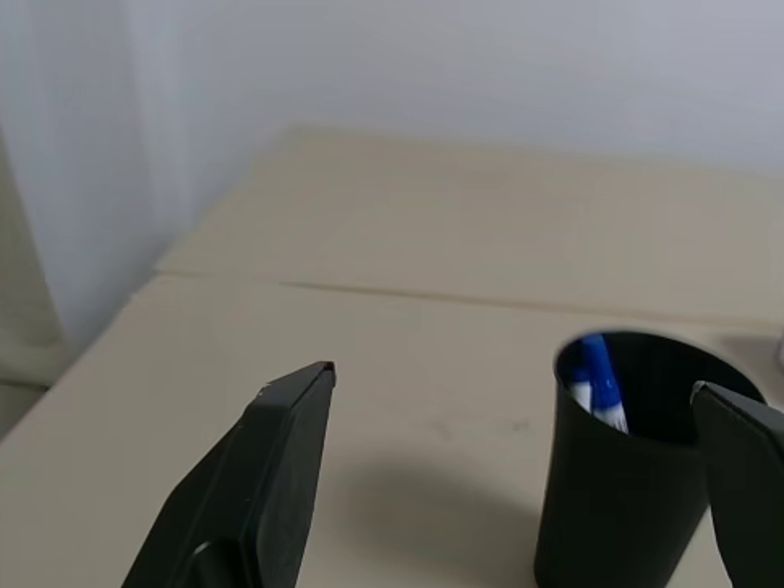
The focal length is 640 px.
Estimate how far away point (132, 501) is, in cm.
33.9
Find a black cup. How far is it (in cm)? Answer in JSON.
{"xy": [622, 481], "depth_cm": 23.5}
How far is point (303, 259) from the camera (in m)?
0.61
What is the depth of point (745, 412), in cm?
10.5
